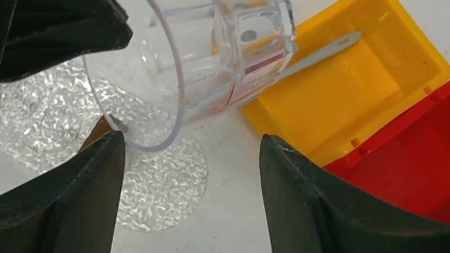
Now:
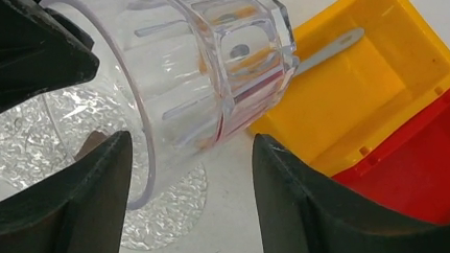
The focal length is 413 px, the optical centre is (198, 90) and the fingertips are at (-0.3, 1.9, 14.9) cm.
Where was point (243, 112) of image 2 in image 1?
[249, 84]
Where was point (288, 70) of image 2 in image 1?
[288, 54]
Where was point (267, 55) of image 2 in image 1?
[272, 41]
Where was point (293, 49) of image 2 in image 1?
[294, 38]
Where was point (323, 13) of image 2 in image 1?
[321, 14]
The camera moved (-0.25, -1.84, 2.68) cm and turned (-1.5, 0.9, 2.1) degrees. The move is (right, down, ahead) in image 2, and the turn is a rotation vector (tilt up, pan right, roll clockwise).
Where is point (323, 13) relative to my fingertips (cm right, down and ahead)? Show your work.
Match in image 1: (321, 14)
Lens distortion: small
Corrected for the turn = (321, 14) rotated by (1.5, -0.9, -2.1) degrees = (312, -1)
Disparity in y = -1 - 13 = -14 px
Pixels from centre = -1 - 90 = -91 px
Depth = (focal length × move down - pixels from centre × move ahead) / disparity = (413 × (-1.84) - (-91) × 2.68) / (-14) = (-759.92 - (-243.88)) / (-14) = -516.04 / (-14) = 36.9 cm
Right of the camera = (x - centre x) × depth / focal length = (323 - 198) × 36.9 / 413 = 11.2 cm
Down from the camera = (y - centre y) × depth / focal length = (13 - 90) × 36.9 / 413 = -6.9 cm
Offset = (right, down, depth) - fingertips = (11.2, -6.9, 36.9) - (-0.3, 1.9, 14.9) = (11.5, -8.8, 22.0) cm
Would the fingertips close on that exact spot? no
